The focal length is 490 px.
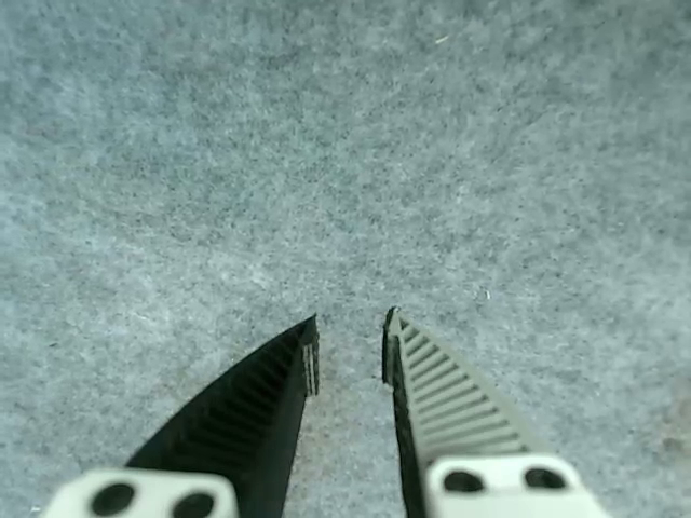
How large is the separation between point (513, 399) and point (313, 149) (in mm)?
104

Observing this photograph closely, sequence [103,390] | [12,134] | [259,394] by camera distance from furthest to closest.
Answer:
[103,390] > [12,134] > [259,394]

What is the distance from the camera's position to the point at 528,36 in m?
0.120

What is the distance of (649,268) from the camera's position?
143 millimetres

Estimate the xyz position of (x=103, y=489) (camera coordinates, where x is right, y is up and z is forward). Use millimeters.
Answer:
(-35, -34, 71)

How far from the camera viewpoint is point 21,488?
177 millimetres

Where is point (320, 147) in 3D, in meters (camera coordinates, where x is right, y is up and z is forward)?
(-0.007, 0.030, 0.131)

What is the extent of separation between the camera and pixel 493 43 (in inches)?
4.75

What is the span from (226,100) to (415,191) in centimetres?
5.5

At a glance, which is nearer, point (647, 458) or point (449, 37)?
point (449, 37)

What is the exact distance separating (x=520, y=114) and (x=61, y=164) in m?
0.123

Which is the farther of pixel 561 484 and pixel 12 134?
pixel 12 134

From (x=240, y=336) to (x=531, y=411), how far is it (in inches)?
3.90

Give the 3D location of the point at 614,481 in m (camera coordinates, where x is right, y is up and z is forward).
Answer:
(0.096, -0.079, 0.174)

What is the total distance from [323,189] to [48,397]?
0.382 feet

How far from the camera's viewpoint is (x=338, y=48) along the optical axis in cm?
12.1

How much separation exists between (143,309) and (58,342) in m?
0.031

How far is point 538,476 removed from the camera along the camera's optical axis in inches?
2.99

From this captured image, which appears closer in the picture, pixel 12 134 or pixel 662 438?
pixel 12 134

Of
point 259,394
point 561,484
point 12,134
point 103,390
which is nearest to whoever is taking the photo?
point 561,484

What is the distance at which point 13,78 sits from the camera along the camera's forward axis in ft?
0.408

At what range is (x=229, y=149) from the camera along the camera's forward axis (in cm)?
13.1

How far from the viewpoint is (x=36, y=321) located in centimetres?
15.1
